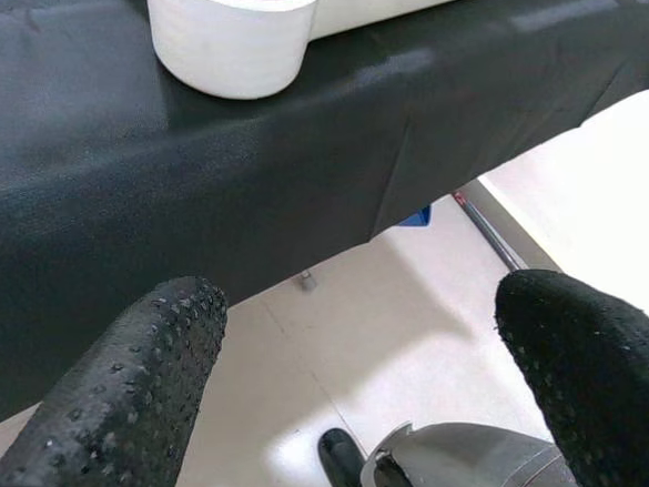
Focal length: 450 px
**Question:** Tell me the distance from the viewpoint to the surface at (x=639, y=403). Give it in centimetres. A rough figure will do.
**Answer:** 6 cm

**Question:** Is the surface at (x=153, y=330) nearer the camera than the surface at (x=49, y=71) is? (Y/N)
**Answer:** Y

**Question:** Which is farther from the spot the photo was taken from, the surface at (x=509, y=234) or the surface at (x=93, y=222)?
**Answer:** the surface at (x=509, y=234)

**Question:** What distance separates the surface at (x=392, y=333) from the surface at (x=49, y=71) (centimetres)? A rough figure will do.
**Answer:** 83 cm

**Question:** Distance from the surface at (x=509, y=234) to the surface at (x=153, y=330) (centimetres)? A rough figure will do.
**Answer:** 109 cm

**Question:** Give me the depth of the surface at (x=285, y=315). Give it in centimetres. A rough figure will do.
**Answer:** 90 cm

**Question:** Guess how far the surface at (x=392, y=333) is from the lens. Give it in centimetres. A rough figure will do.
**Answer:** 93 cm

